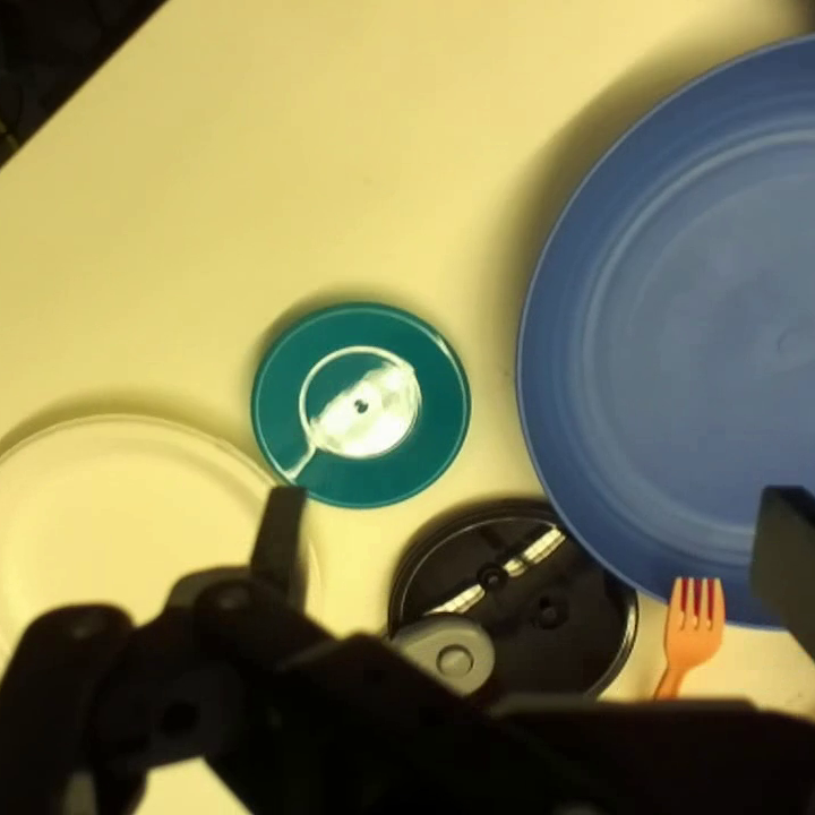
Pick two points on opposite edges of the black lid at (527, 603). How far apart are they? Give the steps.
Real size ~ 12.2 cm
Endpoints: (418, 540), (624, 660)
Size in the image = sqrt((624 - 418)**2 + (660 - 540)**2) = 238 px
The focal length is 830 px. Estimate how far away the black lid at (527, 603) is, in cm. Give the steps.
Depth = focal length * real size / size in the image = 830 * 12.2 / 238 = 42.5 cm
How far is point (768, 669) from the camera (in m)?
0.419
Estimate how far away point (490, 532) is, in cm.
39.5
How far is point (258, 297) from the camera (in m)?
0.375
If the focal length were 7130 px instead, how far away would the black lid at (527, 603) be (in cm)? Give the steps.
Depth = focal length * real size / size in the image = 7130 * 12.2 / 238 = 365.5 cm
